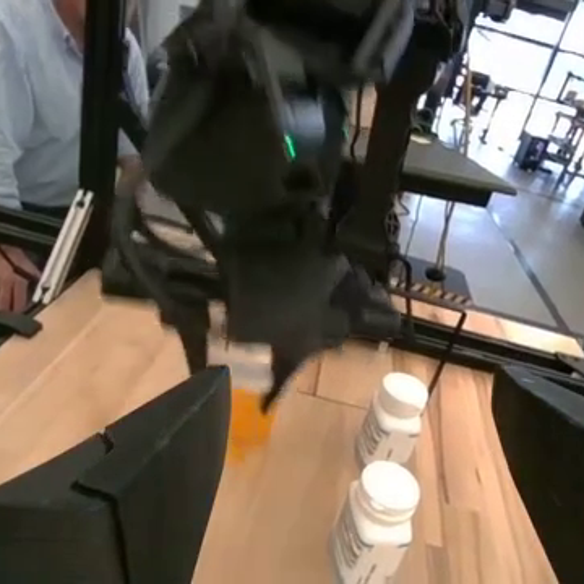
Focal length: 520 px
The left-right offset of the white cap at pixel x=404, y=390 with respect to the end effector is 5.8 cm to the right.
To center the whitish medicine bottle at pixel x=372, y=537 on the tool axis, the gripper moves 2.1 cm to the right and 20.6 cm down.
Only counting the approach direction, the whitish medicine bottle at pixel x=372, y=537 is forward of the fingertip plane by 16.2 cm.
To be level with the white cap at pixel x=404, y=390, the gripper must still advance 28.5 cm.
